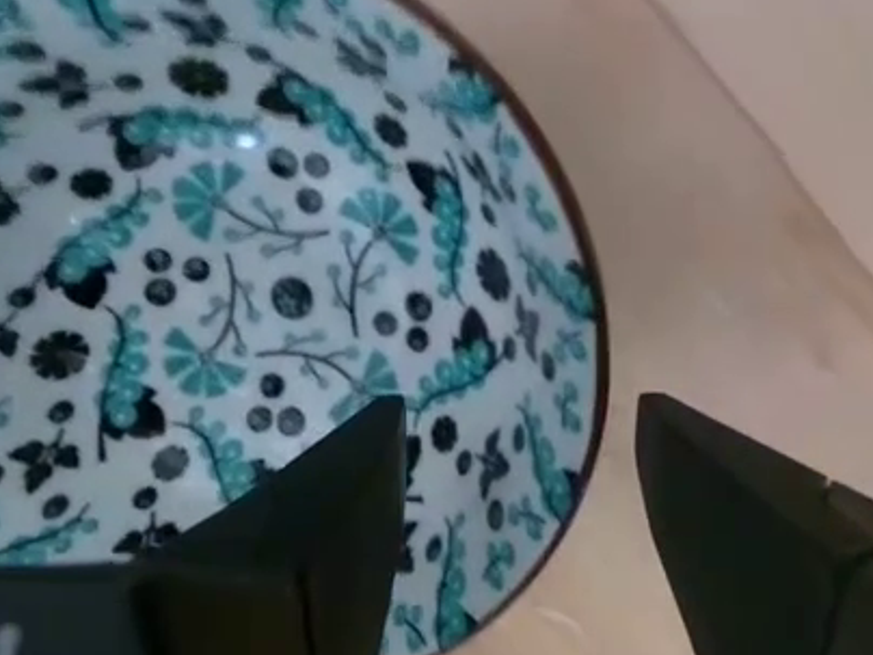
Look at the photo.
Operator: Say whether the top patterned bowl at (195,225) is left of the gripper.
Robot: yes
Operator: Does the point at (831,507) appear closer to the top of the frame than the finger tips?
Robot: no
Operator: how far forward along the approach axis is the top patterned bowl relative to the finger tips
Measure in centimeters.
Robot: 4.3 cm
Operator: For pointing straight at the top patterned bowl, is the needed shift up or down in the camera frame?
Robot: up
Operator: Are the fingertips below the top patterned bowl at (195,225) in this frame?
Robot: yes
